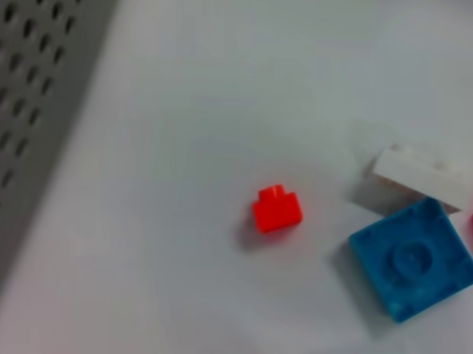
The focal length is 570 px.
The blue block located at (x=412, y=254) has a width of 3.2 cm.
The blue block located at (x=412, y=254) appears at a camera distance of 19.0 cm.
